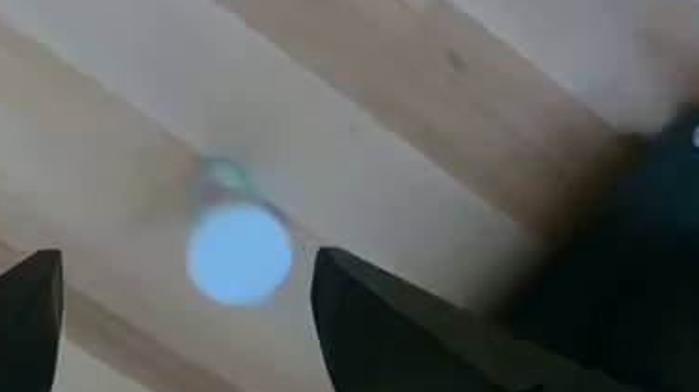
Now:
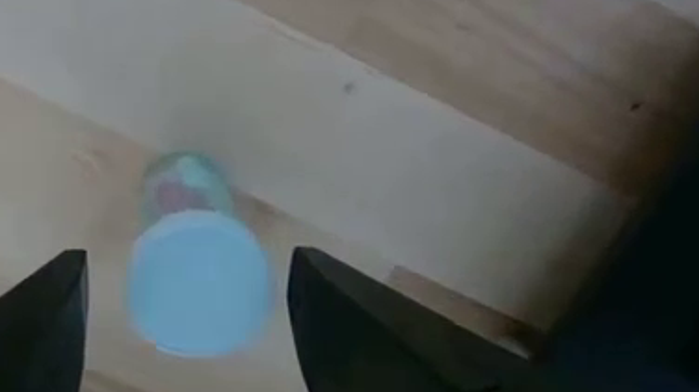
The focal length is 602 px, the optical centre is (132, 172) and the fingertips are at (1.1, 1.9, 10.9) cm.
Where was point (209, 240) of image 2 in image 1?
[250, 226]
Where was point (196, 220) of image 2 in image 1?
[240, 207]
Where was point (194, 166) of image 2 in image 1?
[227, 170]
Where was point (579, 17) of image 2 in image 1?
[531, 108]
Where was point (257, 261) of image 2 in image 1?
[283, 247]
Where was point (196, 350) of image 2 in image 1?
[236, 298]
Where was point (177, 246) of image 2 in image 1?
[226, 228]
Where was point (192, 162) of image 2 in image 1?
[226, 167]
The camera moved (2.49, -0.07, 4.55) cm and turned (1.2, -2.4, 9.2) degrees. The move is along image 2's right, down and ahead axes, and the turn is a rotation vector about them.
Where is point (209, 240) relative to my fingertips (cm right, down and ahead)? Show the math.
In image 1: (250, 226)
Lens distortion: small
Without the rotation = (250, 226) rotated by (-1.2, 2.4, -9.2) degrees = (285, 217)
Disparity in x = 285 - 209 = 76 px
Pixels from centre = 285 - 132 = 153 px
Depth = (focal length * move right - pixels from centre * move ahead) / disparity = (602 * 2.49 - 153 * 4.55) / 76 = (1498.98 - 696.15) / 76 = 802.83 / 76 = 10.6 cm
Right of the camera = (x - centre x) * depth / focal length = (209 - 132) * 10.6 / 602 = 1.4 cm
Down from the camera = (y - centre y) * depth / focal length = (240 - 172) * 10.6 / 602 = 1.2 cm
From the fingertips = (right, down, depth) - fingertips = (1.4, 1.2, 10.6) - (1.1, 1.9, 10.9) = (0.3, -0.7, -0.3) cm
Is that point where the fingertips would close? yes
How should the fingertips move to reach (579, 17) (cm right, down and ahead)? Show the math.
In image 1: (531, 108)
Lens distortion: small
Without the rotation = (531, 108) rotated by (-1.2, 2.4, -9.2) degrees = (552, 52)
Disparity in y = 52 - 17 = 35 px
Pixels from centre = 52 - 172 = -120 px
Depth = (focal length * move down - pixels from centre * move ahead) / disparity = (602 * (-0.07) - (-120) * 4.55) / 35 = (-42.14 - (-546)) / 35 = 503.86 / 35 = 14.4 cm
Right of the camera = (x - centre x) * depth / focal length = (579 - 132) * 14.4 / 602 = 10.7 cm
Down from the camera = (y - centre y) * depth / focal length = (17 - 172) * 14.4 / 602 = -3.7 cm
From the fingertips = (right, down, depth) - fingertips = (10.7, -3.7, 14.4) - (1.1, 1.9, 10.9) = (9.6, -5.6, 3.5) cm
Is that point where the fingertips would close? no
